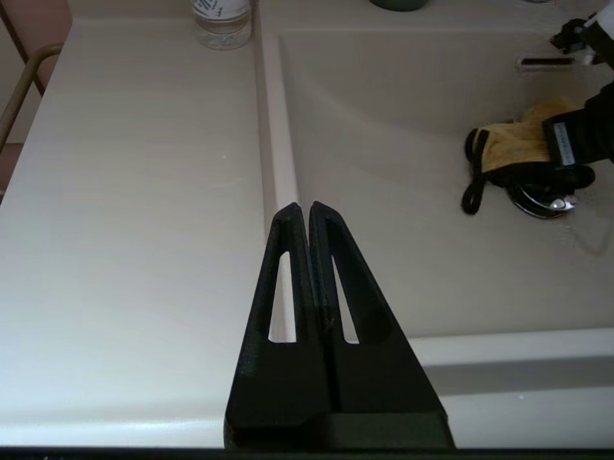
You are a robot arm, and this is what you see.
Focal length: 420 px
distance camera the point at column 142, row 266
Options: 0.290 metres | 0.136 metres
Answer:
0.290 metres
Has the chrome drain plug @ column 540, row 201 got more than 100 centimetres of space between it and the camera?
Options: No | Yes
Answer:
No
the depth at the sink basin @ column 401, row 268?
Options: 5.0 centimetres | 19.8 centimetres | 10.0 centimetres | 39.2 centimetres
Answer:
39.2 centimetres
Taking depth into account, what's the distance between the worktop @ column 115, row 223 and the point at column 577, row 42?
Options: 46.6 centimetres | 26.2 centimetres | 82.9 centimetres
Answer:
46.6 centimetres
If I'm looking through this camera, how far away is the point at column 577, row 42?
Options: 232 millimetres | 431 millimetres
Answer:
431 millimetres
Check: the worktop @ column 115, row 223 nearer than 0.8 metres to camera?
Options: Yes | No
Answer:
Yes
